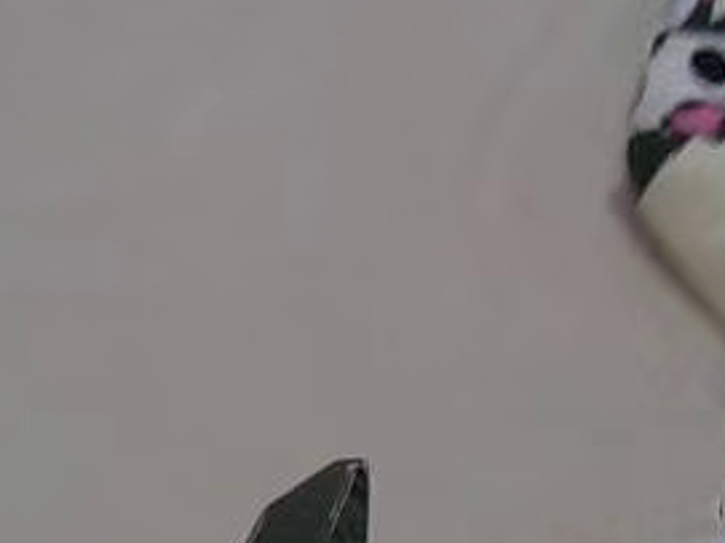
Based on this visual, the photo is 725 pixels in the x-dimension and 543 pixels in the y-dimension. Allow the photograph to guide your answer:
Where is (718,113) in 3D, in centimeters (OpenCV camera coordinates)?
(14.7, -6.5, 44.3)

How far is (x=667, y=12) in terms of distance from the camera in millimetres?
530

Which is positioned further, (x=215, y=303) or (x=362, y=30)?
(x=362, y=30)

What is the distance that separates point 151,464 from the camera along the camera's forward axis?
40.6 centimetres

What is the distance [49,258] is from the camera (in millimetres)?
467

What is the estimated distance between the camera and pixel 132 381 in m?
0.429

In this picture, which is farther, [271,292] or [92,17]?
[92,17]

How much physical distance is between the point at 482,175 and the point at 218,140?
0.398ft

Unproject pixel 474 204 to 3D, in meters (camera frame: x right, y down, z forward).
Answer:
(0.051, -0.029, 0.487)

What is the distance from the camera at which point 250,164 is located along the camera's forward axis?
1.644ft

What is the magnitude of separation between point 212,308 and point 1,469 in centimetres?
10.1

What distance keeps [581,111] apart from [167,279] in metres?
0.212

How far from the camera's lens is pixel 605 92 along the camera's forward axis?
0.533 meters

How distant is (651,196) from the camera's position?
447 mm

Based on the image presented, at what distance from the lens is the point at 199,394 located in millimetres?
425

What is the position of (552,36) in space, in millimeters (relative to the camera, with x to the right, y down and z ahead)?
(98, -119, 559)

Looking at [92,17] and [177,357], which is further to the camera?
[92,17]

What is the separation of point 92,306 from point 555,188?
0.677 feet

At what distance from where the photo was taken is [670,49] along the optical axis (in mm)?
490

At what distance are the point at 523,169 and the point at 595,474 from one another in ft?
0.519

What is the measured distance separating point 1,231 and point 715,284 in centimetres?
29.7
